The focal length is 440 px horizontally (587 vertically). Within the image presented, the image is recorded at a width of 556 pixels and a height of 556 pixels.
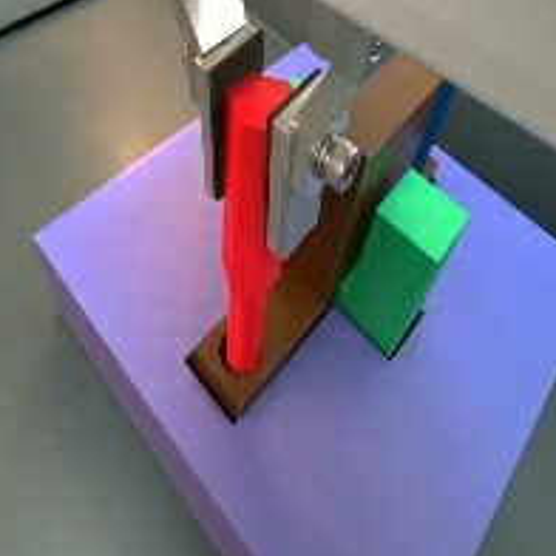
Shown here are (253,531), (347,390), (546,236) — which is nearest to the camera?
(253,531)

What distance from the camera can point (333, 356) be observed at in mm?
220

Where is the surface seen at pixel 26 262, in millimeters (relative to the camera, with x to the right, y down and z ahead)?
(-167, -8, 279)

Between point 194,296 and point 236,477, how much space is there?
0.240 ft

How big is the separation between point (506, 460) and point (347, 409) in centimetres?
7.3

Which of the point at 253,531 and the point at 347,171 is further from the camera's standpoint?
the point at 253,531

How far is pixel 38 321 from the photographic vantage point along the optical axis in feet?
0.854

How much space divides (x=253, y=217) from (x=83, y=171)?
223mm

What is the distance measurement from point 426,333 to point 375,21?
0.592 feet

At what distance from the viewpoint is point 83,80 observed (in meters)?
0.371

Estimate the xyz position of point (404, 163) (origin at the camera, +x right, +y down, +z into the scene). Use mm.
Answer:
(58, -40, 213)

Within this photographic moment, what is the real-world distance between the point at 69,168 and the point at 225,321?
19.1cm

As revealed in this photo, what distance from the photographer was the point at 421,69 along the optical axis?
0.201 metres

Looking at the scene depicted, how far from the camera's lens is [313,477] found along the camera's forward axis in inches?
7.48

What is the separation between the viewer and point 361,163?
171 mm

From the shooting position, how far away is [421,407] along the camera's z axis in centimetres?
21.5

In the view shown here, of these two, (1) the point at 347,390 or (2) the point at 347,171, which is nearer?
(2) the point at 347,171

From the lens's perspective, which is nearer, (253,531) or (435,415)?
(253,531)

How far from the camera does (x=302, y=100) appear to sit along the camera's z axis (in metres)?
0.128

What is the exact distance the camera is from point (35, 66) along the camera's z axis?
37.1cm

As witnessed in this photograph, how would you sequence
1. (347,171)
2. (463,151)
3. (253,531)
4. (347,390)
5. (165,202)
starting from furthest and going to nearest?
1. (463,151)
2. (165,202)
3. (347,390)
4. (253,531)
5. (347,171)

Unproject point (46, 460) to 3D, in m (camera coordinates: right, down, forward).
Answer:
(-0.124, 0.074, 0.224)

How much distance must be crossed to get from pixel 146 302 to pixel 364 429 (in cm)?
11.4
